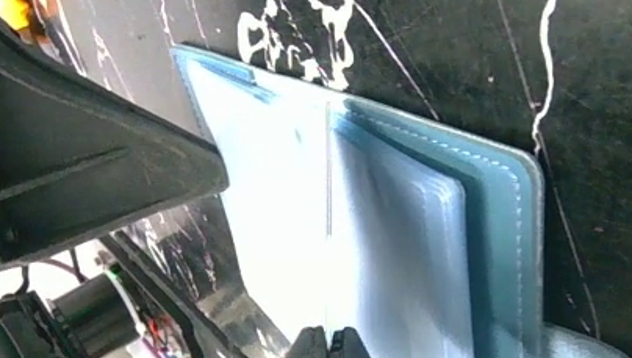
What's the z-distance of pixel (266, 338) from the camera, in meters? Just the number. 0.326
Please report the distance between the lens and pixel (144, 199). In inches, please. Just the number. 9.0
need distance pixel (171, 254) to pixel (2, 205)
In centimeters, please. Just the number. 20.1
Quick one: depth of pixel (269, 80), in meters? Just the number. 0.193
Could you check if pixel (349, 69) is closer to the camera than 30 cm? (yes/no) yes
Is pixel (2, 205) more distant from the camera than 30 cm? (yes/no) no
